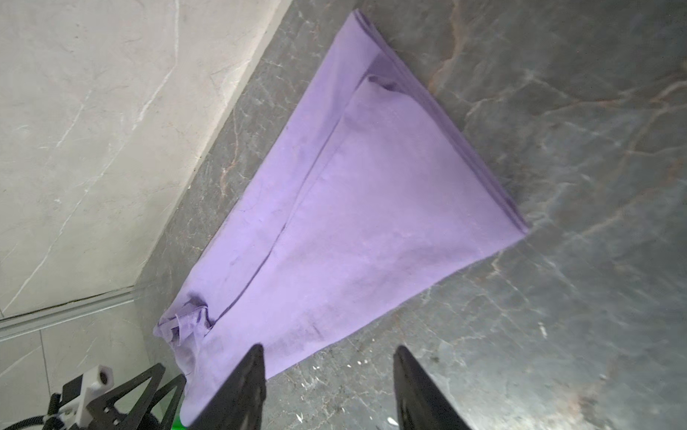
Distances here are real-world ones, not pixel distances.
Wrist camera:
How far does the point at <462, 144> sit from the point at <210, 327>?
approx. 40.0 centimeters
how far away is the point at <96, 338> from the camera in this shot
approx. 63.1 centimeters
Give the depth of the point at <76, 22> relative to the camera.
approx. 18.7 centimeters
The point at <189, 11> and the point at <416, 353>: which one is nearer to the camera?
the point at <416, 353>
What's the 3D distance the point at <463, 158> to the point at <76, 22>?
approx. 30.8 centimeters
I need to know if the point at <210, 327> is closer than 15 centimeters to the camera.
no
